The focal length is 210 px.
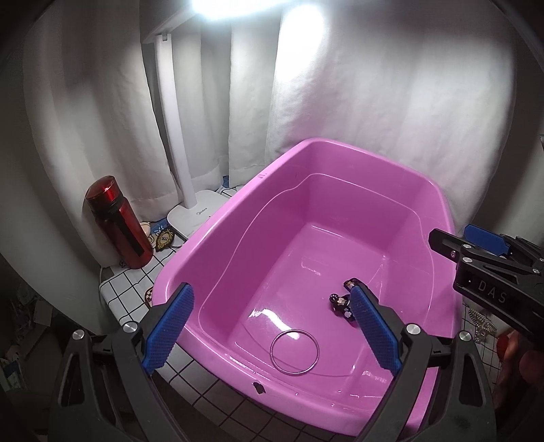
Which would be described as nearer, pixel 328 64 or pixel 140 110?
pixel 328 64

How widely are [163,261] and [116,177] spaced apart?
0.683ft

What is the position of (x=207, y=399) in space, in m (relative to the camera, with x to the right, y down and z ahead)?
(-0.090, 0.237, 0.206)

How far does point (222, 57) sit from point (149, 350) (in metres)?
0.495

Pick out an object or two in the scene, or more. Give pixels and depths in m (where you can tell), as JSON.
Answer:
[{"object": "white lamp", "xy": [176, 136], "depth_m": 0.328}, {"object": "plastic tub", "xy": [261, 190], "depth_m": 0.241}, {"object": "glossy red bottle", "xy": [117, 223], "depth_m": 0.277}, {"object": "silver bangle", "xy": [294, 352]}, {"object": "white black-gridded bench", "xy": [125, 289], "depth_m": 0.315}]

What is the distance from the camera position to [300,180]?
33.7cm

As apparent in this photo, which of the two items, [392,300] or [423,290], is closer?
[423,290]

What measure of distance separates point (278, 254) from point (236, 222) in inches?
6.60

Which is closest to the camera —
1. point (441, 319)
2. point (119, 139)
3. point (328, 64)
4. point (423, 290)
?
point (441, 319)

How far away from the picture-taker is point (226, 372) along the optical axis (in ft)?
0.334

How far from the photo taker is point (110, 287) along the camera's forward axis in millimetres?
307

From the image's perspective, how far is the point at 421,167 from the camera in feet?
0.904

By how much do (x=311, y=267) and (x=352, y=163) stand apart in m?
0.199

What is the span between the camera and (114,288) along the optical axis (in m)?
0.308

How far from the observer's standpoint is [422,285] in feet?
0.686

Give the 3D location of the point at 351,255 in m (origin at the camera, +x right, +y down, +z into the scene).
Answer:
(0.156, 0.053, 0.391)

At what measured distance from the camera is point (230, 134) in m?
0.403

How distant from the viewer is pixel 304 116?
0.281 m
